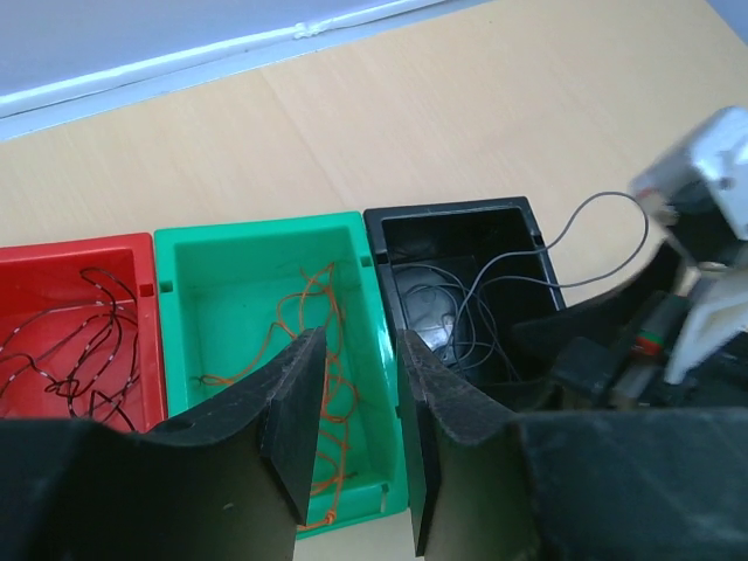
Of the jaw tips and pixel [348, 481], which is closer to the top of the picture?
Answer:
The jaw tips are nearer the top of the picture than pixel [348, 481].
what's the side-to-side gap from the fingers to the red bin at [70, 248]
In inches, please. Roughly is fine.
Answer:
My estimate is 6 in to the left.
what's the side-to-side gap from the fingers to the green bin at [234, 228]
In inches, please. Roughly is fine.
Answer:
My estimate is 3 in to the left.
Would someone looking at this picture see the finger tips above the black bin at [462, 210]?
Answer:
No.
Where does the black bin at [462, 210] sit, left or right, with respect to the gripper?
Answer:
From what I can see, right.
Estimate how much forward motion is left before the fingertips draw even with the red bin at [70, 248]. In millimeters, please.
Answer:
83 mm forward.
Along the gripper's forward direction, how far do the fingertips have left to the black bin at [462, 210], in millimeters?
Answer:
Roughly 146 mm.
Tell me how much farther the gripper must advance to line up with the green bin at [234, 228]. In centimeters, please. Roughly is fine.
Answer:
I'd say 11 cm.
